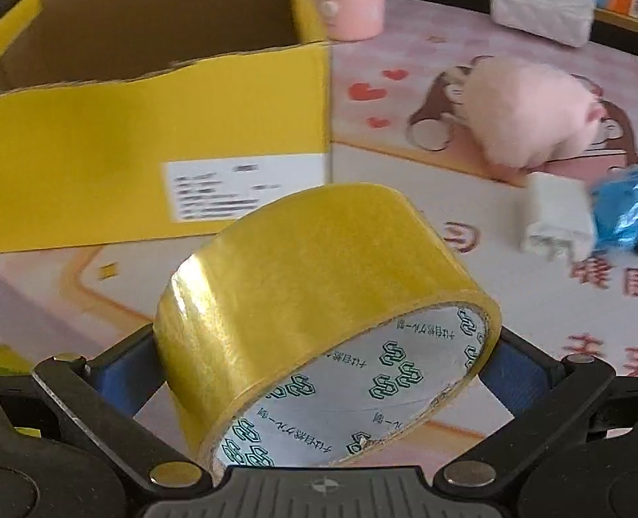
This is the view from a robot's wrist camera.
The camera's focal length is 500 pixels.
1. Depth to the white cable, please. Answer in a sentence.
I don't see the white cable anywhere in the frame.
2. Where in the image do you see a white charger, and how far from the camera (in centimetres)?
(554,215), 26.6 centimeters
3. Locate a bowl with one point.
I'd need a view that shows the bowl, and this one doesn't.
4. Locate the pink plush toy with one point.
(527,115)
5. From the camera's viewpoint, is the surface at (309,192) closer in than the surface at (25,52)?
Yes.
